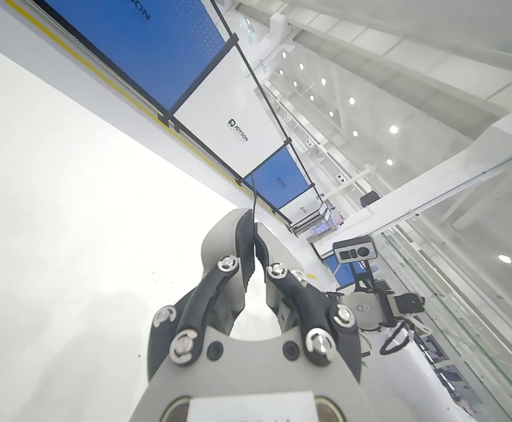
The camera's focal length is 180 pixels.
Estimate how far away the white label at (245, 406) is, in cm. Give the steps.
Real span ≈ 3.2 cm
Edge pixels: (189, 406), (315, 406)
Span in the image = 315 - 189 = 126 px
Distance from the camera = focal length * real span / span in the image = 180 * 3.2 / 126 = 4.6 cm
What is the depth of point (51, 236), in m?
0.172
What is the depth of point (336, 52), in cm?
387.8
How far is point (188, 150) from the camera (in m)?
2.109
